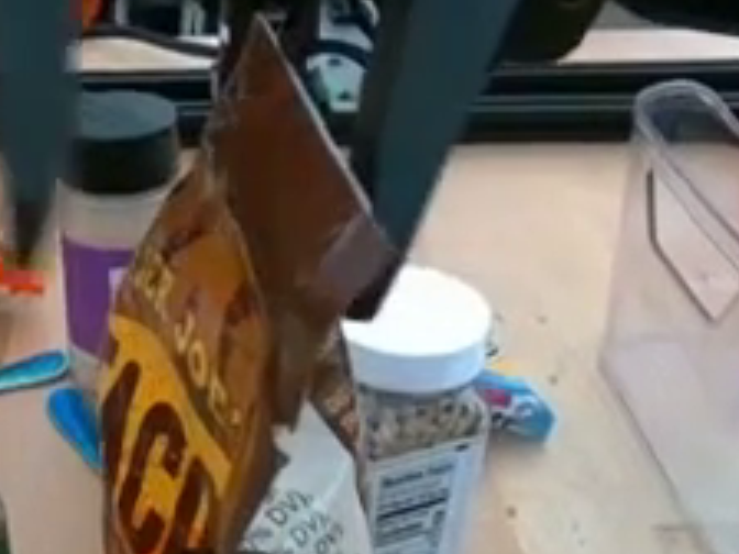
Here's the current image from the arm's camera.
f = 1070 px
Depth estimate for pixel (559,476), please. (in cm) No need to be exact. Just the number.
40
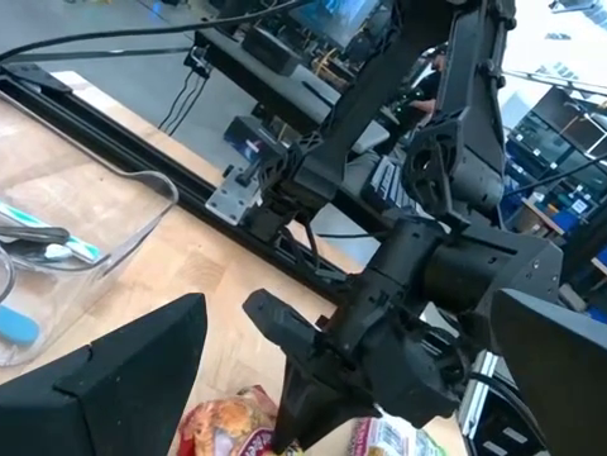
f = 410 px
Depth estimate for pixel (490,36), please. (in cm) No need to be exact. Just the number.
34
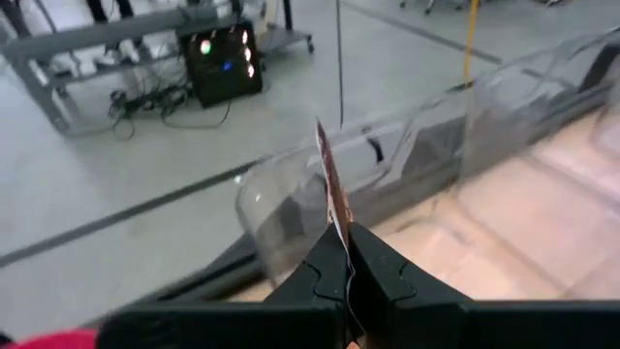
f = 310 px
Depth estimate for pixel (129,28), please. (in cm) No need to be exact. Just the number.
185
